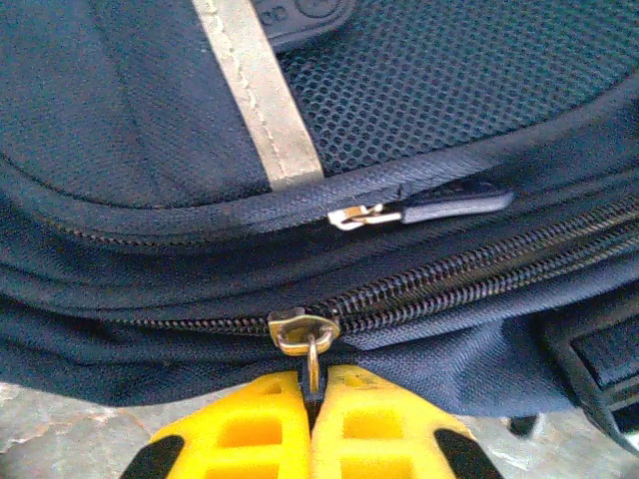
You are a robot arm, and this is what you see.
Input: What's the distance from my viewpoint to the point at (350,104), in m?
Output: 0.096
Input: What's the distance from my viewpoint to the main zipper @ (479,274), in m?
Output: 0.092
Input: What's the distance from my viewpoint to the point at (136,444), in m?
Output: 0.150
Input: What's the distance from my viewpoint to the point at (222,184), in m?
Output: 0.091
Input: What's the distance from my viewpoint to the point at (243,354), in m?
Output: 0.099
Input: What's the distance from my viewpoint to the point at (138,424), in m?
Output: 0.151
